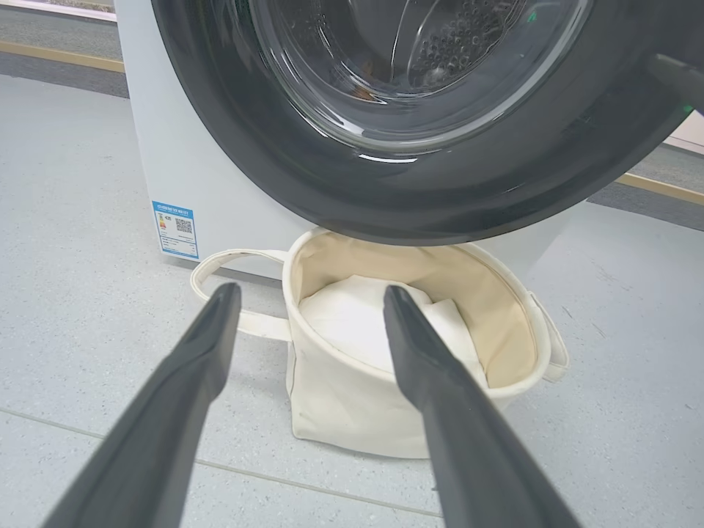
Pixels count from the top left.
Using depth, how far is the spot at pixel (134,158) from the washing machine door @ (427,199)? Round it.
83 cm
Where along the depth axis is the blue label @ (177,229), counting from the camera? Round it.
59 cm
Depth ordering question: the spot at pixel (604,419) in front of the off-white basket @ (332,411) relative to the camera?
no
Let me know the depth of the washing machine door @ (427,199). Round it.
44 cm
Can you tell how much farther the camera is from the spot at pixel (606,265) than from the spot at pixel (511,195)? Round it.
52 cm
